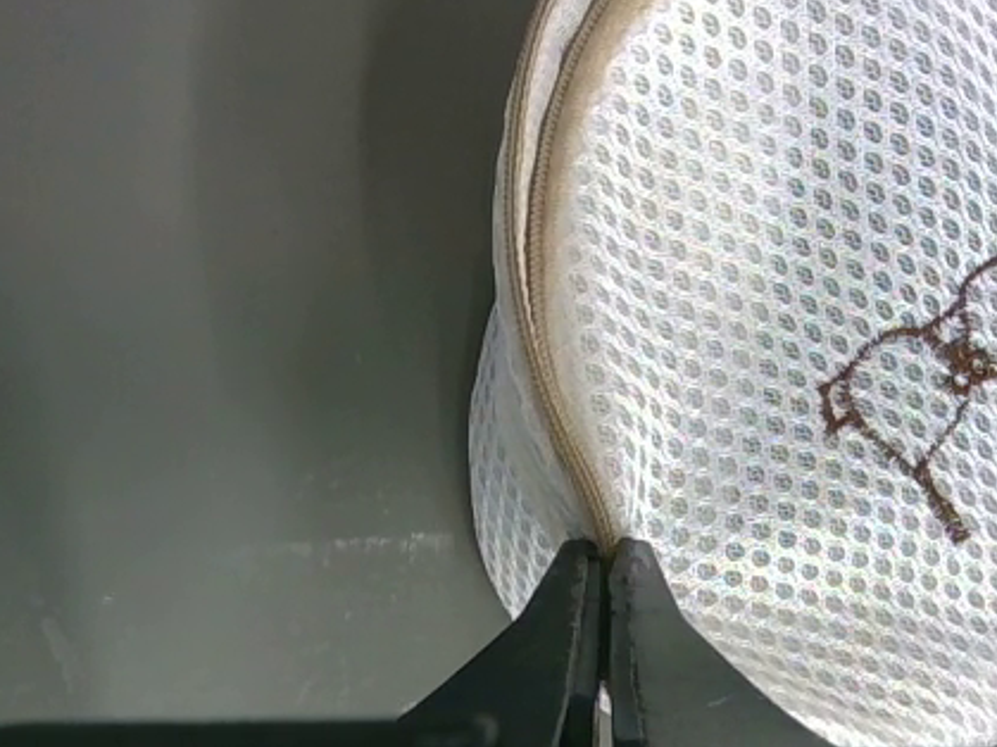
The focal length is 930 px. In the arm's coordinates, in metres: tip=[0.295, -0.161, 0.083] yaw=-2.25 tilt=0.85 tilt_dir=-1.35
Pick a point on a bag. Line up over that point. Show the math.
Bag: at (898, 317)
Going straight down, the gripper lands at: (422, 468)
Error right in the image ≈ 0.059 m
Error up in the image ≈ 0.036 m
Image right, in the arm's axes = (cos(yaw), sin(yaw)) = (cos(-2.25), sin(-2.25)) = (-0.628, -0.778)
Image up, in the arm's axes = (-sin(yaw), cos(yaw)) = (0.778, -0.628)
Move = error right × image right + error up × image up = 0.059 × (-0.628, -0.778) + 0.036 × (0.778, -0.628) = (-0.009, -0.069) m
Goal = tip + move = (0.295, -0.161) + (-0.009, -0.069) = (0.286, -0.230) m
Length of the move = √((-0.009)² + (-0.069)²) = 0.070 m
Lined up already (within 0.02 m)? 0.070 ≥ 0.02, so no
